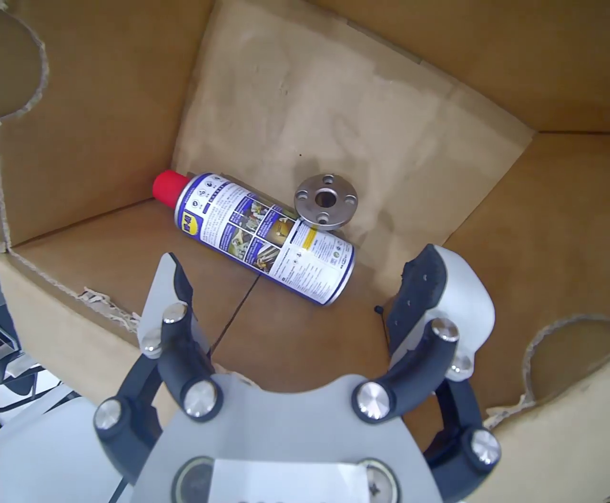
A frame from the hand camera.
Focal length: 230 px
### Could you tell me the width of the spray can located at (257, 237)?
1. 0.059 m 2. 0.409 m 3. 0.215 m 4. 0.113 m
1.

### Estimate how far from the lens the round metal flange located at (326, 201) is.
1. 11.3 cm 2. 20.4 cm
2.

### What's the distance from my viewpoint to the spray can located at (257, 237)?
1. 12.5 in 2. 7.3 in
2.

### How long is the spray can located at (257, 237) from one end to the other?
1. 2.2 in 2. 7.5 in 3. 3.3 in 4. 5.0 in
2.

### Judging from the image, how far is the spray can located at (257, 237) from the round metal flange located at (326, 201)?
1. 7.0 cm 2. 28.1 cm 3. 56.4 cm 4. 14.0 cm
1.

